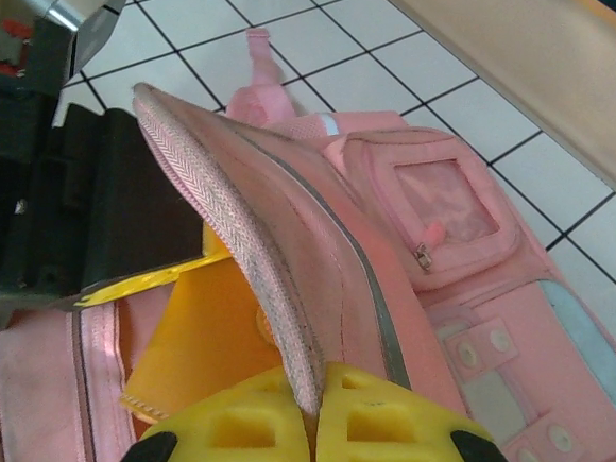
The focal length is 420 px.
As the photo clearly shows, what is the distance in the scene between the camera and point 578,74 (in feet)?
1.51

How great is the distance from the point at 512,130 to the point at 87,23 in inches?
17.70

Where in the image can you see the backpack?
[312, 250]

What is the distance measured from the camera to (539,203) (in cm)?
42.4

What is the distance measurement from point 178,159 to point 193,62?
1.359ft

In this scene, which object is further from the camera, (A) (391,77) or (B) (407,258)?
(A) (391,77)

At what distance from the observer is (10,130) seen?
9.6cm

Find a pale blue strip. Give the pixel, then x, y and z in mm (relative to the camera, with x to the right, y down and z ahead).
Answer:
(589, 341), at (211, 83, 314)

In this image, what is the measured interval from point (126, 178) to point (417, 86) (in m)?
0.43

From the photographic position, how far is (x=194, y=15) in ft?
1.62

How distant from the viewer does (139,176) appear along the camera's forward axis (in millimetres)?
134

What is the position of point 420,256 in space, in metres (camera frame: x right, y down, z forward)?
(0.080, 0.018, 0.301)

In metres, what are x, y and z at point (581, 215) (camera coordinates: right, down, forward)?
(0.275, -0.016, 0.424)

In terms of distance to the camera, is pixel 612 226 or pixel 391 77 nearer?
pixel 612 226

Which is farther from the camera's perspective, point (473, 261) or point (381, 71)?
point (381, 71)

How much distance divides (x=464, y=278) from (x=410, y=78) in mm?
281

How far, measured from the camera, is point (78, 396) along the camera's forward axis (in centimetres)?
20.4

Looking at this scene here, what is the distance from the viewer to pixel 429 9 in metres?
0.56

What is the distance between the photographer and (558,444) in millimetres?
271
